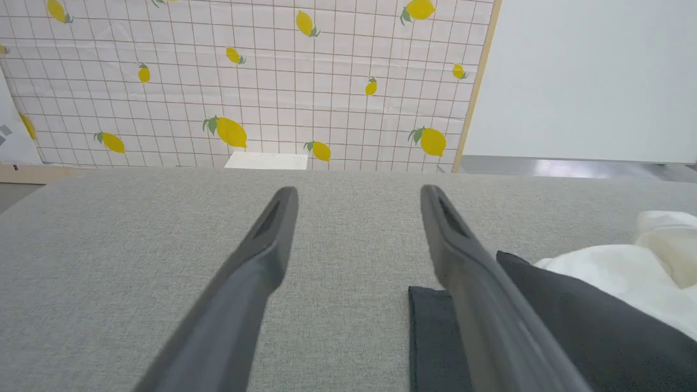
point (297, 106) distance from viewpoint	86 cm
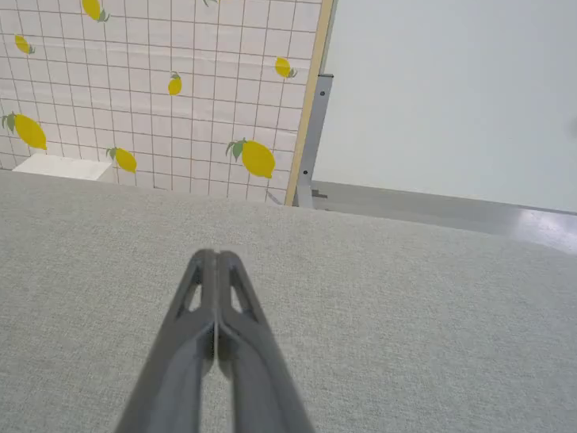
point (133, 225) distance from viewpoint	36 cm
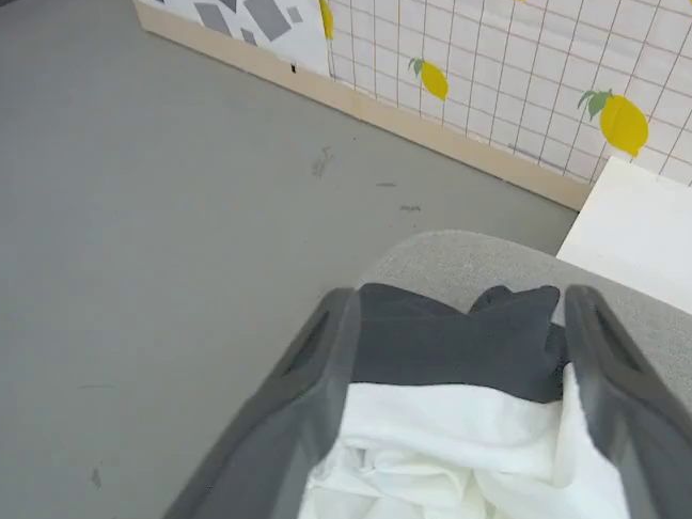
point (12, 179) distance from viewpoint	107 cm
